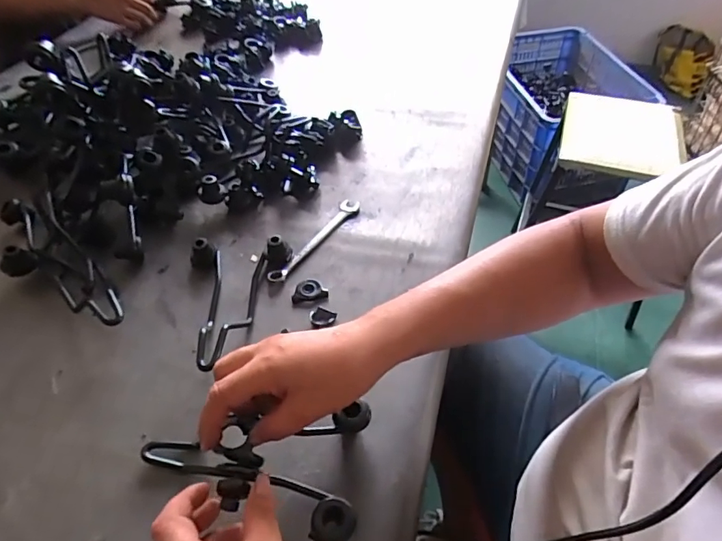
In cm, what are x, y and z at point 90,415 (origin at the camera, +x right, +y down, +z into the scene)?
(-25.5, 13.8, 47.6)

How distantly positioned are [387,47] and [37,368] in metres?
1.522

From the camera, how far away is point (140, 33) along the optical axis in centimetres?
104.6

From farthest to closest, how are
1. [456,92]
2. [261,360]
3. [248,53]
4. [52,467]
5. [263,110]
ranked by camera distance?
[456,92], [248,53], [263,110], [52,467], [261,360]

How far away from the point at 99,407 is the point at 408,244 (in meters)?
0.374

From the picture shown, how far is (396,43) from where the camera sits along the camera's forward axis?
1687mm

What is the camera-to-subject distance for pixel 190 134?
0.730 meters

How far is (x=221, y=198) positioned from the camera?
25.89 inches

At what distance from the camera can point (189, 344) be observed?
1.710 feet

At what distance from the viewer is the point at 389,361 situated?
381 millimetres

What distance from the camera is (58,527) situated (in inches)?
16.36

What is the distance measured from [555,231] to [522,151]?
1373 millimetres

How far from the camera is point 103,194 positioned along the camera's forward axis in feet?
1.740

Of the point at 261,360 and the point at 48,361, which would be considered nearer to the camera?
the point at 261,360

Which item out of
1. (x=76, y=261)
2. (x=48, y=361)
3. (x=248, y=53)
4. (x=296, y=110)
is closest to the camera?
(x=48, y=361)

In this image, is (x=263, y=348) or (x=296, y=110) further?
(x=296, y=110)

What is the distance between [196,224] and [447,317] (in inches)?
15.86

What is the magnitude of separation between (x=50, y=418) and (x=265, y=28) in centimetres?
82.1

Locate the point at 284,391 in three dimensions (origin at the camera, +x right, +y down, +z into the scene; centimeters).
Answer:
(-5.6, 9.1, 36.7)

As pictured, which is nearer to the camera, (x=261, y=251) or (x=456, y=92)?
(x=261, y=251)

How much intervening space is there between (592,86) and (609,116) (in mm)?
761

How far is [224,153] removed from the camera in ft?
2.358

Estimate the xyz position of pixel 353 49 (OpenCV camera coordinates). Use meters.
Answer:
(-0.025, -0.775, 1.698)
